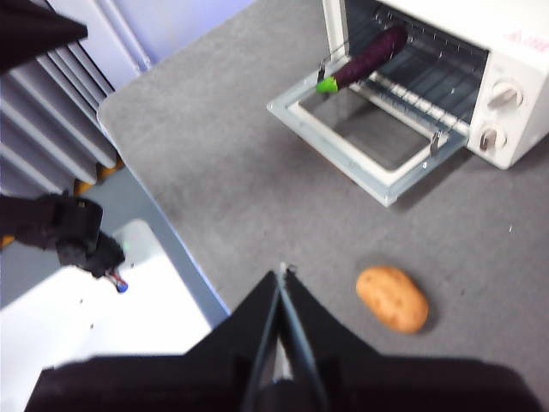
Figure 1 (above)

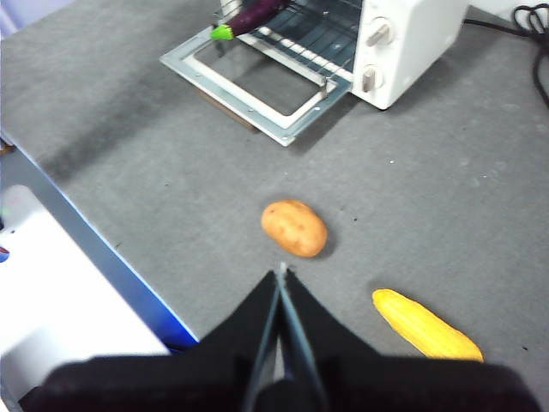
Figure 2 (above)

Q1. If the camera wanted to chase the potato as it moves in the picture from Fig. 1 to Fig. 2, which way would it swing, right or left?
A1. left

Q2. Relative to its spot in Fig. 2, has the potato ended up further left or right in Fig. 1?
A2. right

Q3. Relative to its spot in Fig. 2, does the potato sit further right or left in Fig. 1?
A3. right

